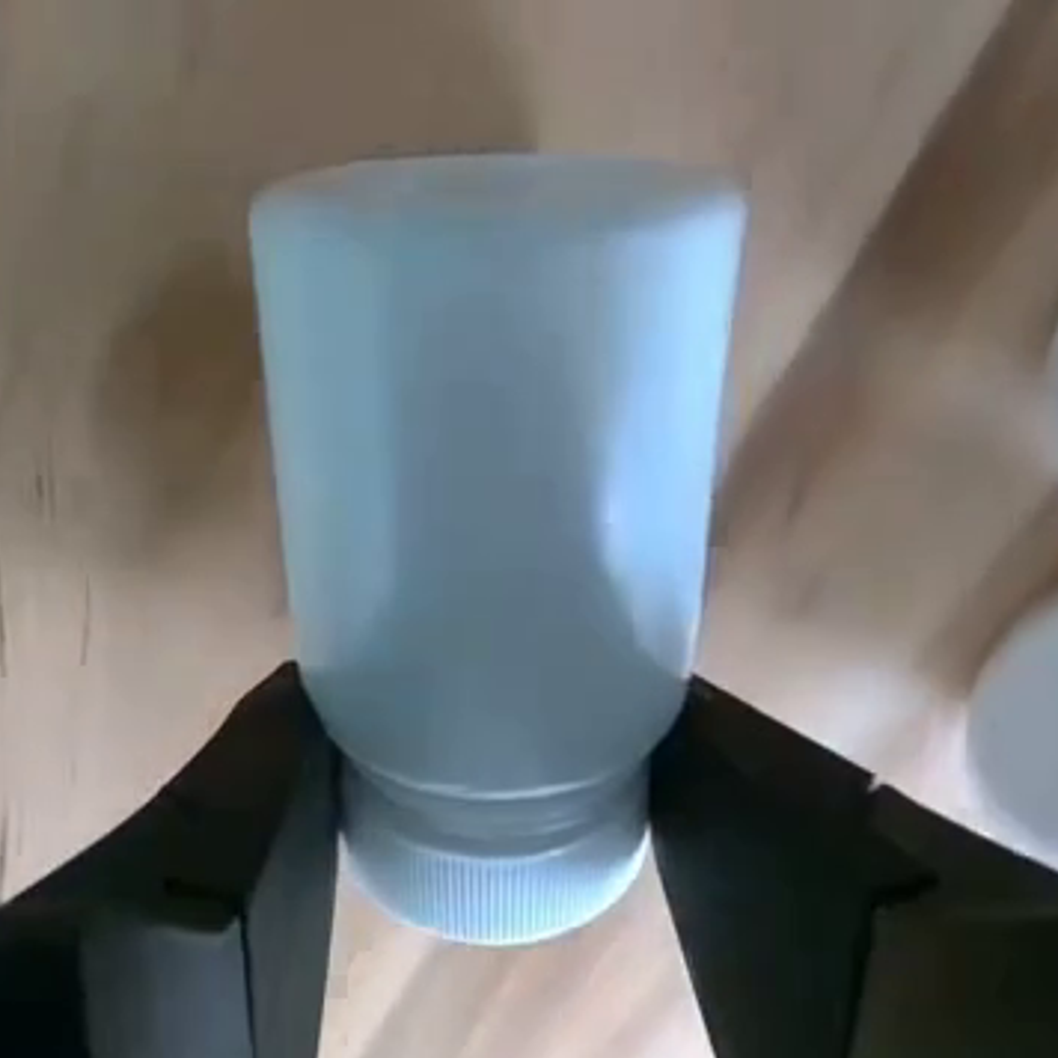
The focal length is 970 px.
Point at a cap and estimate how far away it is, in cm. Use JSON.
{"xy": [494, 893], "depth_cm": 8.6}
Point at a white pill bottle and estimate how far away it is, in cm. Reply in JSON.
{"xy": [485, 479], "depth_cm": 7.1}
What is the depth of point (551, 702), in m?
0.078
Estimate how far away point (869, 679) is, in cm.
13.9
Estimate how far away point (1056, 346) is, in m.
0.104
